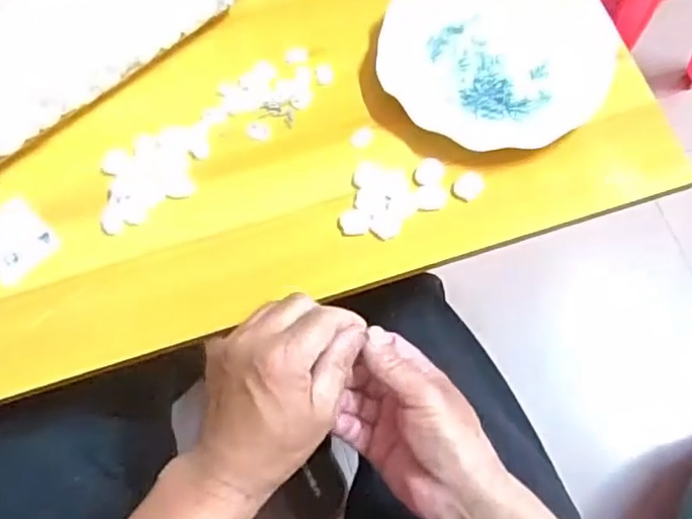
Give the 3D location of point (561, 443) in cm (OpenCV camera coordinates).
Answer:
(42.8, 36.3, 123.6)

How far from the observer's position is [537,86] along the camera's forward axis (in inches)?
19.75

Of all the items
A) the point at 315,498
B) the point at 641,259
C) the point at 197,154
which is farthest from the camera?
the point at 641,259

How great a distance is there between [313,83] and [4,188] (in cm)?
25.8

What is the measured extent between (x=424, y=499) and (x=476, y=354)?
194 millimetres

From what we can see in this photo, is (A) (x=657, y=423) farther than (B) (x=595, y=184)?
Yes

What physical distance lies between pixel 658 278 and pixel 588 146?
0.686 metres

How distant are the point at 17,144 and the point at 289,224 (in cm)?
22.2

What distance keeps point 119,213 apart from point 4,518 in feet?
0.803

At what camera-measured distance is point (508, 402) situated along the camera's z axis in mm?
556

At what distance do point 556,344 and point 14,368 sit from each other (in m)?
1.015

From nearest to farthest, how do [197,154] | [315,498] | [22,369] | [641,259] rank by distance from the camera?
[22,369]
[197,154]
[315,498]
[641,259]

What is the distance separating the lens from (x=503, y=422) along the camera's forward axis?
0.547m

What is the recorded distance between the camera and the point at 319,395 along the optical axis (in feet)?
1.259

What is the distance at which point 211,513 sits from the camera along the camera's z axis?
0.356 metres

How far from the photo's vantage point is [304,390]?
14.45 inches

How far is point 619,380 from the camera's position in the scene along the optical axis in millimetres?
1142

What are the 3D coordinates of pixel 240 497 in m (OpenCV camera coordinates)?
(-0.059, 0.134, 0.362)

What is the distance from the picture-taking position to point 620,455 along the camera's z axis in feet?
3.765

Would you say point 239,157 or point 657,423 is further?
point 657,423

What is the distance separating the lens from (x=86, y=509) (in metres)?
0.514

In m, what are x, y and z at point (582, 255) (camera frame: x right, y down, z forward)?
(0.448, -0.008, 1.171)

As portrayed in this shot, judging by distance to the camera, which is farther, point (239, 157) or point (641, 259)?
point (641, 259)
